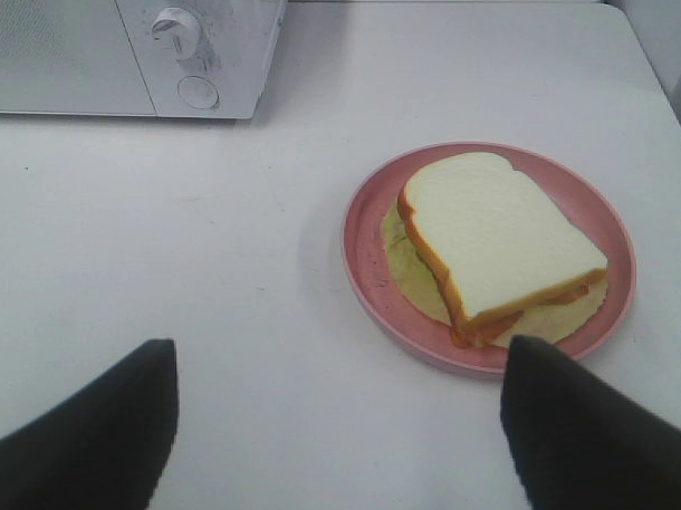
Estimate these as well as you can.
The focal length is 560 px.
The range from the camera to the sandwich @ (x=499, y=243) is 38.1 centimeters.
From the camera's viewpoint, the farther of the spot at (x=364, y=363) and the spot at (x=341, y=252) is the spot at (x=341, y=252).
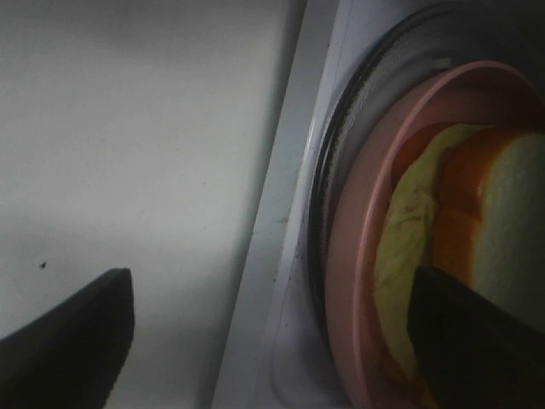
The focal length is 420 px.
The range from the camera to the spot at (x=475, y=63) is 21.9 centimeters.
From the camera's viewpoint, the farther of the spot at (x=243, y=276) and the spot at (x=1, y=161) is the spot at (x=243, y=276).
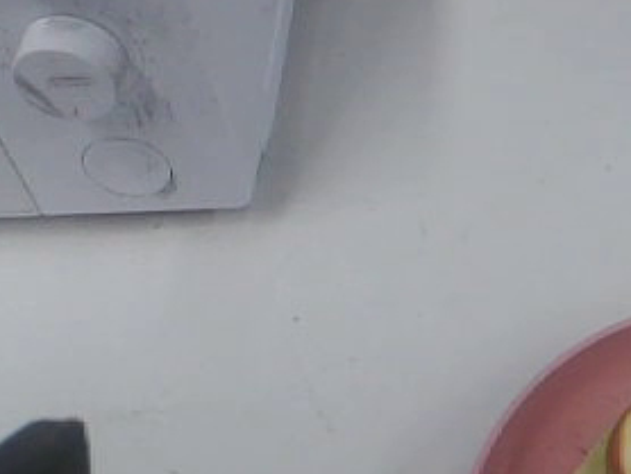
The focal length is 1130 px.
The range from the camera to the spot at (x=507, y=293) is 46.3 centimeters.
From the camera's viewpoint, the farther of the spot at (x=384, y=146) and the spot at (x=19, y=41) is the spot at (x=384, y=146).
